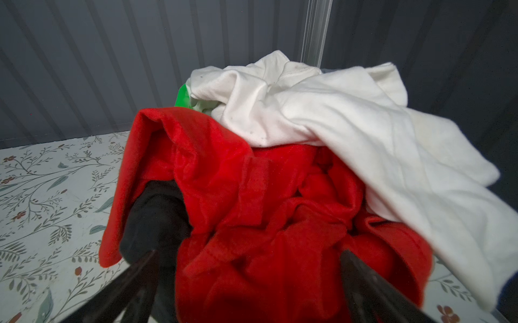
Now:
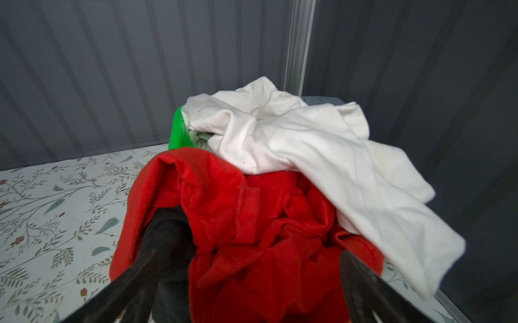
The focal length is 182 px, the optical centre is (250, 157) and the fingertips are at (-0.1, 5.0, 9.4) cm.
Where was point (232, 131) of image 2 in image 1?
[239, 96]
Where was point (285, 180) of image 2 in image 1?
[301, 155]
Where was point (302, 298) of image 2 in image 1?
[322, 298]
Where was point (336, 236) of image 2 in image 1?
[366, 222]
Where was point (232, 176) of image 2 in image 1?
[236, 146]
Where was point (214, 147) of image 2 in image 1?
[217, 116]
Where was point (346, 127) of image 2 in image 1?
[380, 93]
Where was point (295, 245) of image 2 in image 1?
[312, 231]
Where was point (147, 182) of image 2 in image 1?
[131, 146]
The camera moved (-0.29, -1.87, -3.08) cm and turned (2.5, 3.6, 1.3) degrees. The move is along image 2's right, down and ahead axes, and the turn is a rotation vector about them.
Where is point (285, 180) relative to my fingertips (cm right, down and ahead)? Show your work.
Match in image 1: (301, 155)
Lens distortion: small, but non-square pixels can throw off triangulation
Depth by eye ≈ 19.3 cm
Right of the camera ≈ 3.8 cm
Down from the camera ≈ 2.3 cm
From the fingertips = (right, down, depth) - fingertips = (3.8, 2.3, 19.3) - (-0.1, 5.0, 9.4) = (3.9, -2.7, 9.9) cm
Would the fingertips close on that exact spot? no
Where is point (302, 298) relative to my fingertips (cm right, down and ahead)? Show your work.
Match in image 1: (322, 298)
Lens distortion: small
Corrected for the turn = (322, 298) rotated by (-2.5, -3.6, -1.3) degrees = (315, 306)
Shift in x = 315 - 302 = 13 px
Pixels from centre = 315 - 250 = 65 px
Depth = (focal length · move right - pixels from centre · move ahead) / shift = (182 · (-0.29) - 65 · (-3.08)) / 13 = (-52.78 - (-200.2)) / 13 = 147.42 / 13 = 11.3 cm
Right of the camera ≈ 3.3 cm
Down from the camera ≈ 8.3 cm
From the fingertips = (right, down, depth) - fingertips = (3.3, 8.3, 11.3) - (-0.1, 5.0, 9.4) = (3.4, 3.3, 1.9) cm
Would the fingertips close on that exact spot? no
